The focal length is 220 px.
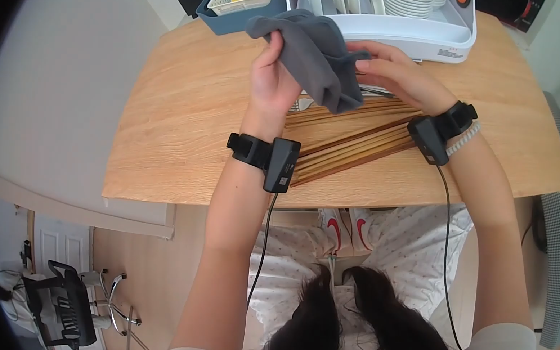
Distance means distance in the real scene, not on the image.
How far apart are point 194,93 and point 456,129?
1.615ft

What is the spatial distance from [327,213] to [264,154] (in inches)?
23.82

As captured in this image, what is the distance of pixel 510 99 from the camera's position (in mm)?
238

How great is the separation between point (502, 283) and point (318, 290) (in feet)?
1.180

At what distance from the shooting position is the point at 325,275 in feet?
1.630

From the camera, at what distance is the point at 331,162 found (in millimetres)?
313

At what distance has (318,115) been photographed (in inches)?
13.52

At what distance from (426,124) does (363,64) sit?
0.340 ft

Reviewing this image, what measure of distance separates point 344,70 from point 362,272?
1.361 ft

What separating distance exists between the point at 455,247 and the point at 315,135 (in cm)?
41.4

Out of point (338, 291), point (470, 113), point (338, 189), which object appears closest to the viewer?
point (470, 113)

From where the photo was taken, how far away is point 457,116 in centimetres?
19.5

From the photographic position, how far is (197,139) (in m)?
0.408

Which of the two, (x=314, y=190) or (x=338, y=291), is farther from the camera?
(x=338, y=291)

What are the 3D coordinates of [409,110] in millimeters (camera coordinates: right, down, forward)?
(210, -109, 309)

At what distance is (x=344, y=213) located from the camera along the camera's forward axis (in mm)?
839

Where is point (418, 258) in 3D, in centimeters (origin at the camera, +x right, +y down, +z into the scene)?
(29.7, 18.6, 39.1)

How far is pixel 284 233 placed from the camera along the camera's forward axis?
0.738 meters

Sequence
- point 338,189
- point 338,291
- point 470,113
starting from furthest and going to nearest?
1. point 338,291
2. point 338,189
3. point 470,113

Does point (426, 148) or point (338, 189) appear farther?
point (338, 189)

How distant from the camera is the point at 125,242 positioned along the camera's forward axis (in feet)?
4.813

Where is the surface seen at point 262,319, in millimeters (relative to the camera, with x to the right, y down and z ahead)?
(-60, 364, 476)
